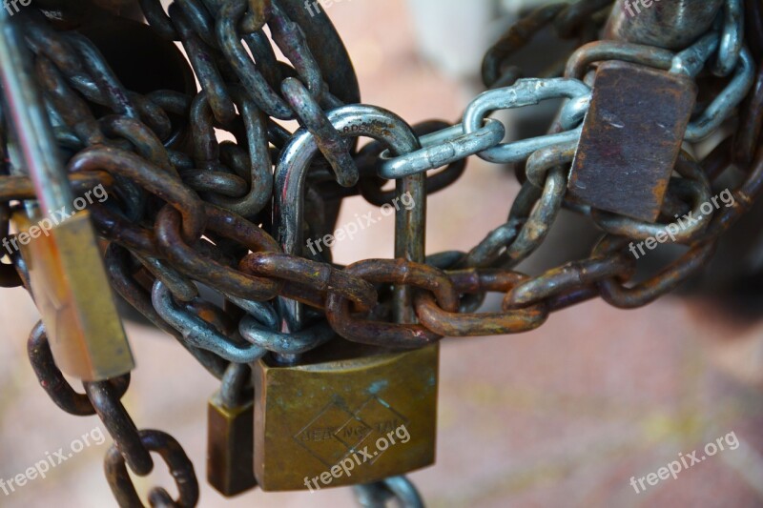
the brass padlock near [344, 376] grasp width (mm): 51
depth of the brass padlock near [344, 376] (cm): 37
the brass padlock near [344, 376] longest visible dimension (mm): 107
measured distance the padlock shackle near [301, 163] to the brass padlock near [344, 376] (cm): 7
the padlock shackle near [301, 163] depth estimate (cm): 34
